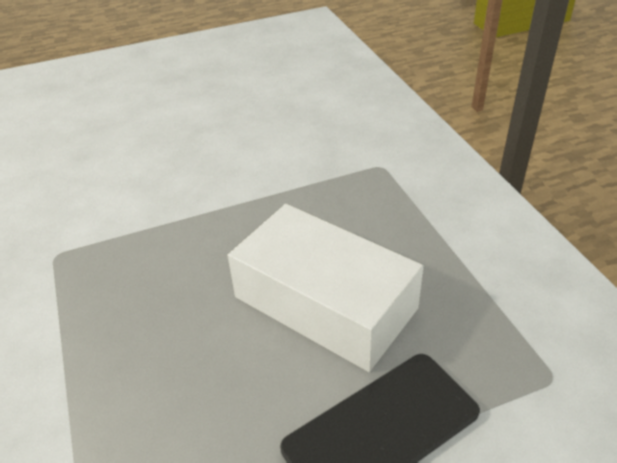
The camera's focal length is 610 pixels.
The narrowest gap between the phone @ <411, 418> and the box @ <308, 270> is 12 mm.
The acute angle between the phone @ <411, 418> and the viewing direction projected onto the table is 58°.
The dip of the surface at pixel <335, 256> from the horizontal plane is 0°.
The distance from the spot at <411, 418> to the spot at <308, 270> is 148 mm.
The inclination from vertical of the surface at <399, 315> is 0°.
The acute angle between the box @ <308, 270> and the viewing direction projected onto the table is 52°.
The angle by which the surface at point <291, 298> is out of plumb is 0°.
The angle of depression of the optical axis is 43°.
